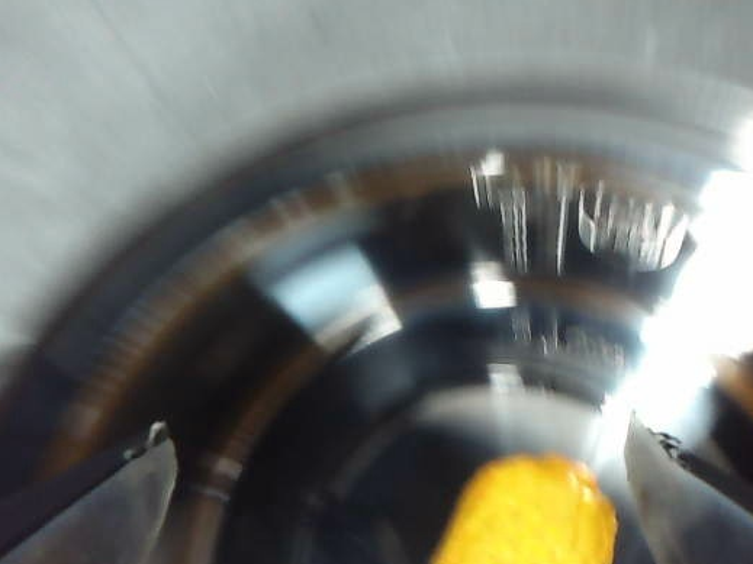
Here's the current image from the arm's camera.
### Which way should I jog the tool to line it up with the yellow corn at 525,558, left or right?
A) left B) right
B)

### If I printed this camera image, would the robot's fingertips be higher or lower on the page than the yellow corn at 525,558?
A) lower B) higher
B)

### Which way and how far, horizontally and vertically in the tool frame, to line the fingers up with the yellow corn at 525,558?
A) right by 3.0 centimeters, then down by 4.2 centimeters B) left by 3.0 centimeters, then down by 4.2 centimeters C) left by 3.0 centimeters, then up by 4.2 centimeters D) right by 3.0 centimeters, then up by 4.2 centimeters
A)

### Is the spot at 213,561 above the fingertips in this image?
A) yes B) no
B)

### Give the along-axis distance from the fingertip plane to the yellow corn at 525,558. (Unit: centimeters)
1.4 centimeters

